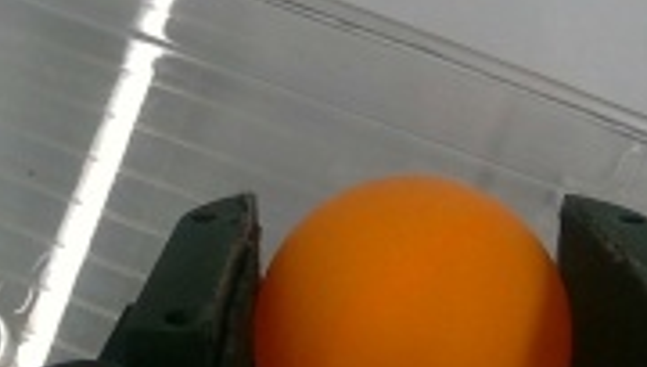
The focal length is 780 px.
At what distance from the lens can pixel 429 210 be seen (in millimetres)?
86

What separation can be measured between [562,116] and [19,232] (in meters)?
0.128

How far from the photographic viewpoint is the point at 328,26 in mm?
180

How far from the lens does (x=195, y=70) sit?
7.17 inches

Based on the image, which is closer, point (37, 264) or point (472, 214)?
point (472, 214)

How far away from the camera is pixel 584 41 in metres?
0.174

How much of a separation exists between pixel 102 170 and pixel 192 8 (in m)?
0.043

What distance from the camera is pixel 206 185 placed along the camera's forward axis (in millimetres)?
181

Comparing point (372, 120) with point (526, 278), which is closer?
point (526, 278)

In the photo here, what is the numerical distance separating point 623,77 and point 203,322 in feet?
0.437

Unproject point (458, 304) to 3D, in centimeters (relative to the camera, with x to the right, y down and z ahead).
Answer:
(1.4, 1.2, 7.8)

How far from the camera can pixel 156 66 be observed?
18.3 cm

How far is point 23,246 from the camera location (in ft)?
0.607

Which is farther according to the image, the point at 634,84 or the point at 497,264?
the point at 634,84

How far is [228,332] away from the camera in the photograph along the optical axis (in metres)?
0.078

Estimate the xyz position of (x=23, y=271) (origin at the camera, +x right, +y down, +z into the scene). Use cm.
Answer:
(-7.1, 2.1, 18.5)

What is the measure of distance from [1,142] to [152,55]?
41mm

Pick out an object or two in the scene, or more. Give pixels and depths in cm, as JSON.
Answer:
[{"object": "orange ball", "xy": [411, 332], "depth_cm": 7.7}]
